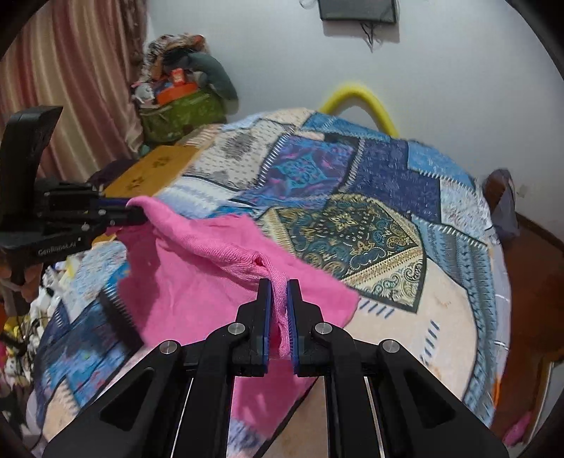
(1) is the surface at [363, 182] behind the surface at [138, 166] depth-wise
Solution: no
(2) is the surface at [453, 269] behind the surface at [121, 92] depth-wise
Solution: no
(3) is the surface at [440, 297] behind the surface at [102, 162] depth-wise
Solution: no
(4) Depth to the surface at [313, 389], please. (Unit: millimetres) A rough figure will do.
Solution: 165 millimetres
